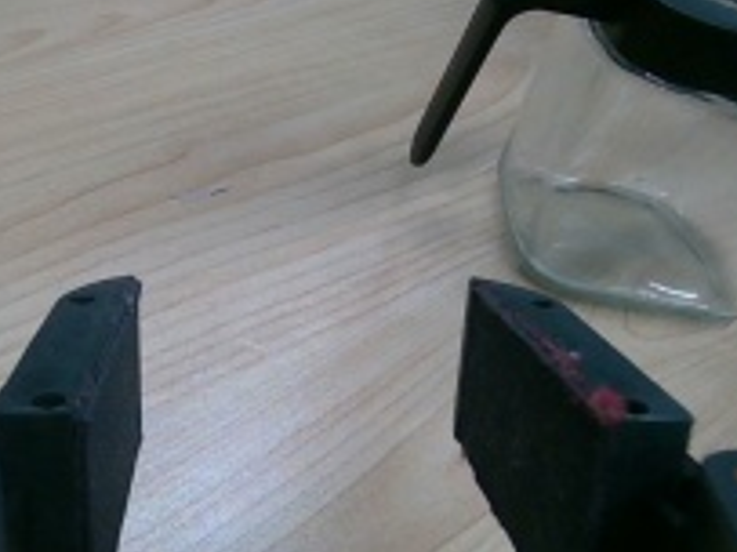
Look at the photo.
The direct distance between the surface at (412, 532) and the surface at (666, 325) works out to 0.112 m.
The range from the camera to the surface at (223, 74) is 0.292 m.
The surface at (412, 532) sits 0.164 m from the camera.
